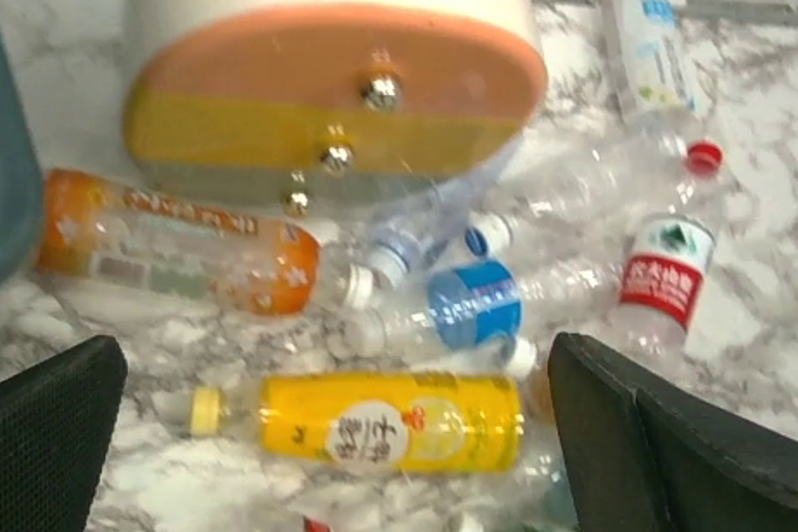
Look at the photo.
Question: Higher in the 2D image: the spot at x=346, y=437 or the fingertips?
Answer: the fingertips

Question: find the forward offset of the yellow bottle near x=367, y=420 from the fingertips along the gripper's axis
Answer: about 0.142 metres

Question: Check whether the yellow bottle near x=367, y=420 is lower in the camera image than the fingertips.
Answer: yes

